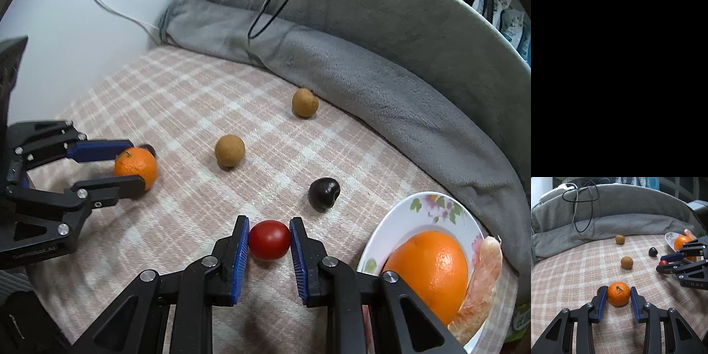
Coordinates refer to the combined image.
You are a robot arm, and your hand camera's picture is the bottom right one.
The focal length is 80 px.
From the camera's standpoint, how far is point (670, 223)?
0.980 feet

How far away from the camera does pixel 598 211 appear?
24.4cm

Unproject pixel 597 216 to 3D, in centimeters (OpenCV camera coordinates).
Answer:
(-7.9, -17.6, 25.7)

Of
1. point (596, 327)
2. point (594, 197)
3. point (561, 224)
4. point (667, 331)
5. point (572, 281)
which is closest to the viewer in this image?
point (667, 331)

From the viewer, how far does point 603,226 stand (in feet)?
0.797

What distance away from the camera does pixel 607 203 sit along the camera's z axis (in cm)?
23.1

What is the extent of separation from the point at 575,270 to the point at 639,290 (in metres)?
0.146

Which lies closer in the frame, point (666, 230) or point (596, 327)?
point (596, 327)

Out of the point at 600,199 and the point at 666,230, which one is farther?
the point at 666,230

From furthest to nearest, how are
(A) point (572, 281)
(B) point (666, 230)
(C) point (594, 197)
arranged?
(B) point (666, 230)
(C) point (594, 197)
(A) point (572, 281)

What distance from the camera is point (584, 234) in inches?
9.41

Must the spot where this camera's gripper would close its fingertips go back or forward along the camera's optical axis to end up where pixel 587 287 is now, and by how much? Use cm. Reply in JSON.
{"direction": "forward", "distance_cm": 1.9}

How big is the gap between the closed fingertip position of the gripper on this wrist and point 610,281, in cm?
3.3

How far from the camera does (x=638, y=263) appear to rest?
0.191 m

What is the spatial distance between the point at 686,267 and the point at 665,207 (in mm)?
341

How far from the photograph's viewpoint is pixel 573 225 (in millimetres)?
232

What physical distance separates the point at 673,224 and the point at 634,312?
0.413 meters

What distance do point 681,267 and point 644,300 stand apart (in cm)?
8.1

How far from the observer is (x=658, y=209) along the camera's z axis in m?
0.283

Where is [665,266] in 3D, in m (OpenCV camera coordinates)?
(0.087, 0.001, 0.143)

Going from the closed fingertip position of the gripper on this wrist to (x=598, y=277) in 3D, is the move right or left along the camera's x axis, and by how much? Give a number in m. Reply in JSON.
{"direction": "left", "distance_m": 0.041}

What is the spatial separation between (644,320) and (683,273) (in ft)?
0.316

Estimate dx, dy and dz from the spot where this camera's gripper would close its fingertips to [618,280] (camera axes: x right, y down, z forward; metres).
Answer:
(0.000, -0.010, 0.030)

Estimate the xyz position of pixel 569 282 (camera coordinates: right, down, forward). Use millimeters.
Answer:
(-107, 35, 153)

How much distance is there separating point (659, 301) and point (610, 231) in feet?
0.795

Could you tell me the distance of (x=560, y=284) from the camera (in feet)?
0.486

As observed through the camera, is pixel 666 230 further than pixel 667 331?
Yes
